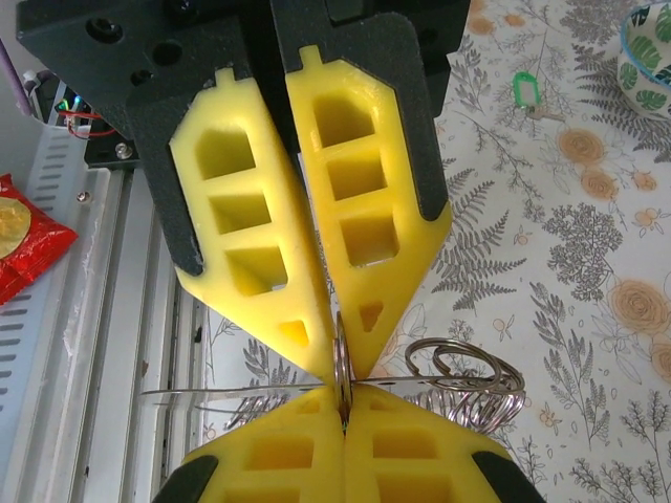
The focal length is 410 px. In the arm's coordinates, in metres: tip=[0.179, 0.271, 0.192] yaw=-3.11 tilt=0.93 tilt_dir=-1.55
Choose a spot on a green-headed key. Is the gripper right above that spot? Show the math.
Green-headed key: pixel (524, 88)
Where the gripper would land: (336, 445)
Error right in the picture ≈ 0.183 m
Error up in the picture ≈ 0.304 m
Picture right, in the arm's axes = (cos(yaw), sin(yaw)) = (cos(-3.11), sin(-3.11)) = (-1.000, -0.032)
Picture up, in the arm's axes = (-sin(yaw), cos(yaw)) = (0.032, -1.000)
Move = error right × picture right + error up × picture up = 0.183 × (-1.000, -0.032) + 0.304 × (0.032, -1.000) = (-0.173, -0.310) m
New position = tip + move = (0.179, 0.271) + (-0.173, -0.310) = (0.006, -0.039) m
Distance to move = √((-0.173)² + (-0.310)²) = 0.355 m
Lined up (within 0.02 m)? 0.355 ≥ 0.02, so no
